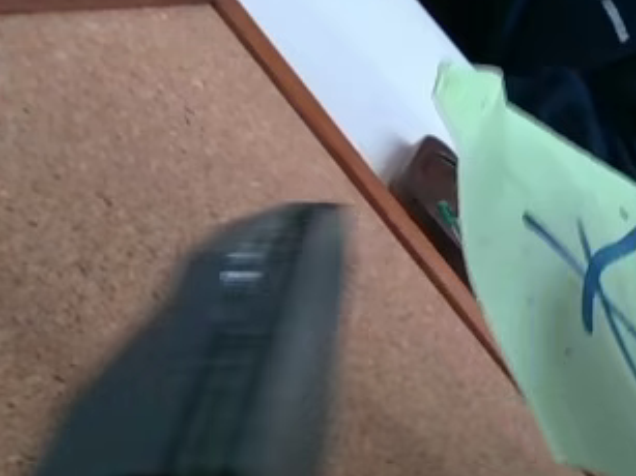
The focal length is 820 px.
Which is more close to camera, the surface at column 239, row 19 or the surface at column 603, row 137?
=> the surface at column 239, row 19
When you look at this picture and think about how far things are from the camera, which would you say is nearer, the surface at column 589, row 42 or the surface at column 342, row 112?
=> the surface at column 342, row 112
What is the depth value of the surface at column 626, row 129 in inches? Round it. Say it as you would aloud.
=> thirty inches
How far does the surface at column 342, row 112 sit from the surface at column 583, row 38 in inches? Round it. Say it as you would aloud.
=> seventeen inches
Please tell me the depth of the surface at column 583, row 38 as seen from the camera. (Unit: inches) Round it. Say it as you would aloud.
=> twenty-nine inches
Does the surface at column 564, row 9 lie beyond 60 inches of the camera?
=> no
